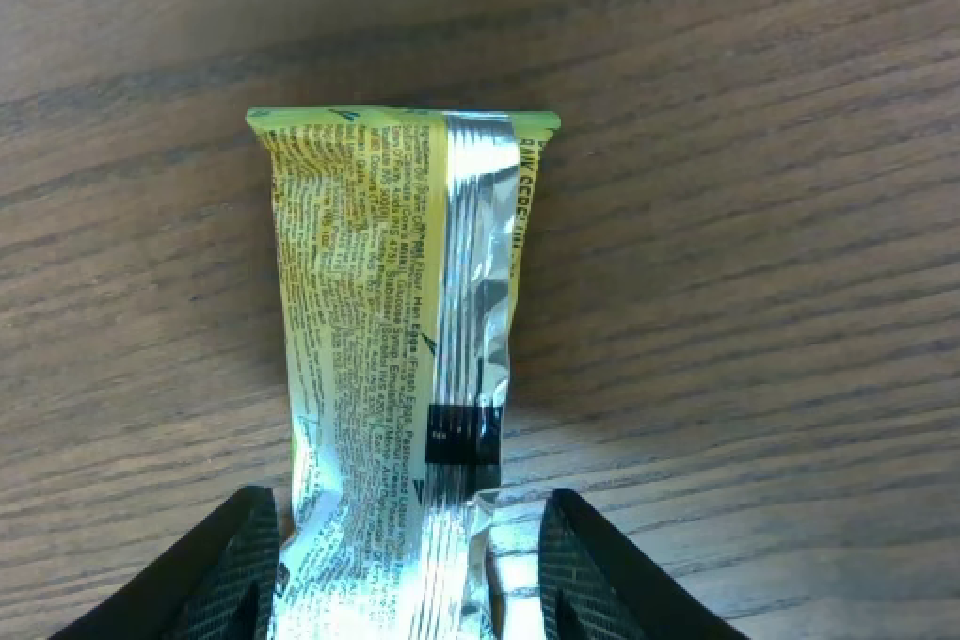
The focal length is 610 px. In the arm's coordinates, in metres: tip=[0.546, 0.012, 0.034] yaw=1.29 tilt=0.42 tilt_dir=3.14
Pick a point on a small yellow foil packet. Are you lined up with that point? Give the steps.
Small yellow foil packet: at (405, 181)
Where the gripper would land: (408, 486)
Gap right in the picture ≈ -0.001 m
Gap up in the picture ≈ 0.053 m
Picture right, in the arm's axes = (cos(yaw), sin(yaw)) = (cos(1.29), sin(1.29)) = (0.277, 0.961)
Picture up, in the arm's axes = (-sin(yaw), cos(yaw)) = (-0.961, 0.277)
Move = gap right × picture right + gap up × picture up = -0.001 × (0.277, 0.961) + 0.053 × (-0.961, 0.277) = (-0.051, 0.014) m
Target = tip + move = (0.546, 0.012) + (-0.051, 0.014) = (0.495, 0.026) m
Distance to move = √((-0.051)² + 0.014²) = 0.053 m
Lined up (within 0.02 m)? 0.053 ≥ 0.02, so no
